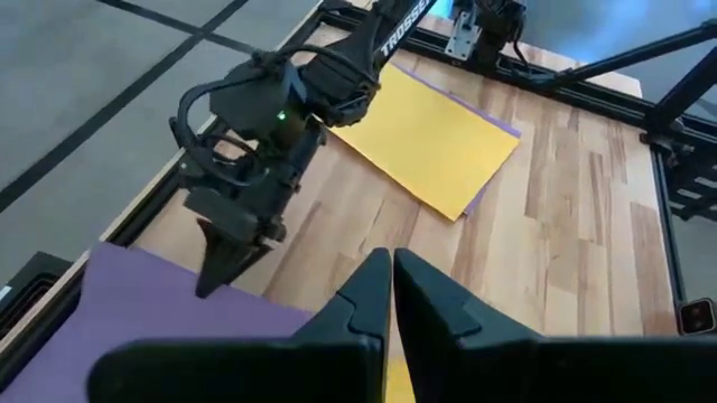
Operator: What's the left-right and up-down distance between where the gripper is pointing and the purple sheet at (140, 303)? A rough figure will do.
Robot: Left by 28 cm, down by 20 cm.
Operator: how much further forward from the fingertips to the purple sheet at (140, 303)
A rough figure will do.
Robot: 27 cm.
